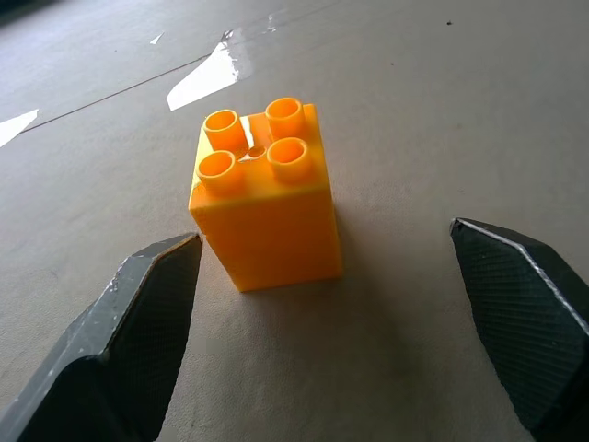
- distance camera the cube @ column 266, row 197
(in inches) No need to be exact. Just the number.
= 3
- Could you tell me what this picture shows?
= An orange toy building block with four round hollow studs on top stands on a grey surface between two dark gripper fingers, with some white scraps behind it.
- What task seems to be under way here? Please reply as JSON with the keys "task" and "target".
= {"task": "apparently picking up or putting down a block with a gripper", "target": "orange toy building block"}
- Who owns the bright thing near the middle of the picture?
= I can't tell from the photo who owns it.
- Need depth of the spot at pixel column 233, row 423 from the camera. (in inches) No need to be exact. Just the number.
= 3
